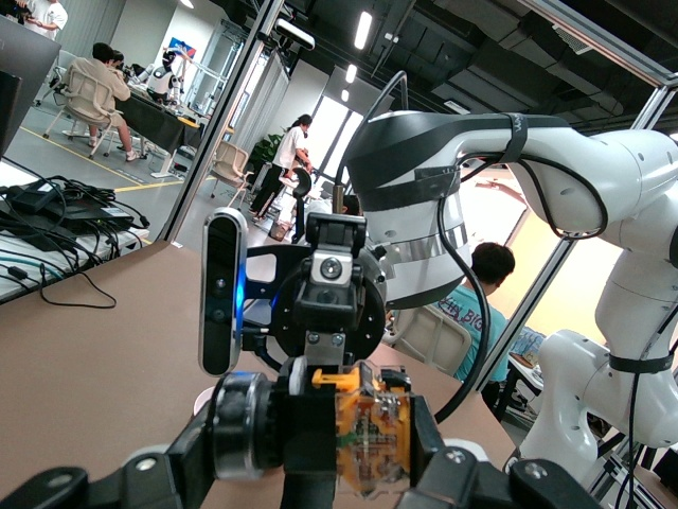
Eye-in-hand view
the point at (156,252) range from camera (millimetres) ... 1247
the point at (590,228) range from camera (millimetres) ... 456
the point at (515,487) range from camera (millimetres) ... 102
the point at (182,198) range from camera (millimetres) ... 1315
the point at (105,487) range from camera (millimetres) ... 109
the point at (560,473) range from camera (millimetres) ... 101
